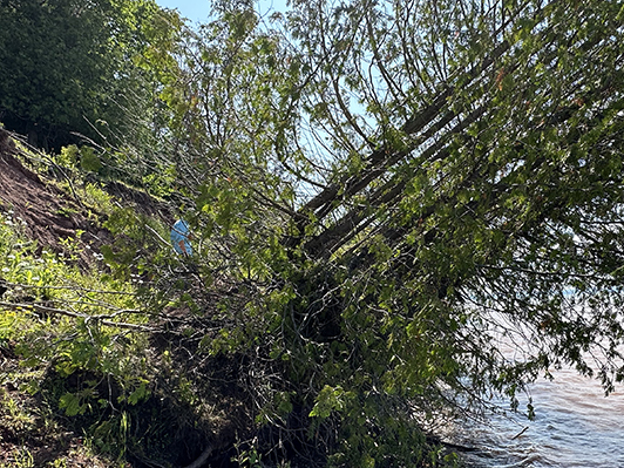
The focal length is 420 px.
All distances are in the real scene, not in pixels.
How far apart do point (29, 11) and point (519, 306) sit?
1471 centimetres

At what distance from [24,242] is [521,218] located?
616cm

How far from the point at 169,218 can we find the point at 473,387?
377 centimetres

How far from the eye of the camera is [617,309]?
307cm

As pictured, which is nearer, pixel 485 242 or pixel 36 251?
pixel 485 242

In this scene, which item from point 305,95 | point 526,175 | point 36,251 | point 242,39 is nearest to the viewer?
point 526,175

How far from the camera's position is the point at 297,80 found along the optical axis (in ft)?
11.9

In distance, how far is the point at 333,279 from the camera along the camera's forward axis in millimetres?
3847

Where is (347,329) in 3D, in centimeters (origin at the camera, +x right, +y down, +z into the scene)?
(30, 76, 326)

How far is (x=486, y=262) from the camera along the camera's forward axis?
313 centimetres

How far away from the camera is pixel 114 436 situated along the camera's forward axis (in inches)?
130

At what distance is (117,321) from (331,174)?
7.58 feet

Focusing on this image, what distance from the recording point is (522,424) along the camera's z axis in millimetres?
6317

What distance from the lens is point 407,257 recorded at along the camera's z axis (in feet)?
11.7

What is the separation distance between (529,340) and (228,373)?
2.97 meters

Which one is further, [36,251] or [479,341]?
[36,251]

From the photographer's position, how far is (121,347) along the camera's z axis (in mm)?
3530

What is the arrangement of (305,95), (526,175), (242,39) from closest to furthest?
(526,175), (242,39), (305,95)

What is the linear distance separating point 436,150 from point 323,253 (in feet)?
4.63

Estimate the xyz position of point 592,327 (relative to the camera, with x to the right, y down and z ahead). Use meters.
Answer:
(2.33, 0.77, 3.16)

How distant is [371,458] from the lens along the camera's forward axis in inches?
125

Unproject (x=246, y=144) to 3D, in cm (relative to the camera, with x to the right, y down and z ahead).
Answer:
(-49, -69, 363)

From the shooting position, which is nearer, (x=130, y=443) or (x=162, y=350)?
(x=130, y=443)
